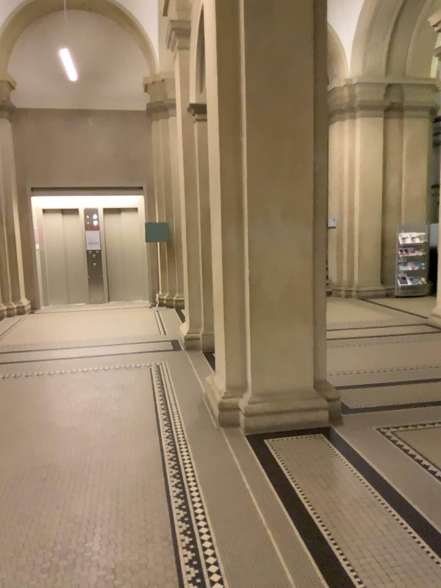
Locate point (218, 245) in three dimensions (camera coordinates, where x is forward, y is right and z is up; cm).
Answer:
(402, -1, 35)

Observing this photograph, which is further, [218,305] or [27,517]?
[218,305]

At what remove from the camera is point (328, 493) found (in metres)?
2.94

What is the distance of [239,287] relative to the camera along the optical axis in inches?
155

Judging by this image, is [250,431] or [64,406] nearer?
[250,431]

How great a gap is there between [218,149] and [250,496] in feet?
8.52

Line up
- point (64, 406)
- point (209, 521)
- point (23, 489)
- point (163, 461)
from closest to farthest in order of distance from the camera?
1. point (209, 521)
2. point (23, 489)
3. point (163, 461)
4. point (64, 406)

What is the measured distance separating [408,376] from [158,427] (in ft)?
8.38

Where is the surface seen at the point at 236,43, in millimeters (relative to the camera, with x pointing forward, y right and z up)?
(3723, 131, 1881)

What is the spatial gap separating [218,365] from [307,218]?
4.76 ft

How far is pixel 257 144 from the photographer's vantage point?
3721 millimetres

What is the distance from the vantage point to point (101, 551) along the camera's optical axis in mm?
2482

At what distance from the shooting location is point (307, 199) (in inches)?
151

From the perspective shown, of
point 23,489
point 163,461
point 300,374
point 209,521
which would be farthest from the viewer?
point 300,374

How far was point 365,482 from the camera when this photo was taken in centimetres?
306

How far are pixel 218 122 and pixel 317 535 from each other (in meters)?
3.02

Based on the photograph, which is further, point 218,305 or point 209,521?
point 218,305

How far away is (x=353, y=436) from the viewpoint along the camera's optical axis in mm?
3730

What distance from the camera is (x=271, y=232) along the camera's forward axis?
3.81 metres

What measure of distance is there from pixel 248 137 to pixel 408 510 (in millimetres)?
2740

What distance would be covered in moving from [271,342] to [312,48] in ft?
7.55

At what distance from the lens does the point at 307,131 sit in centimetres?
375

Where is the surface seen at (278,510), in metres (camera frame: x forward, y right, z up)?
(2.79, 0.34, -1.29)
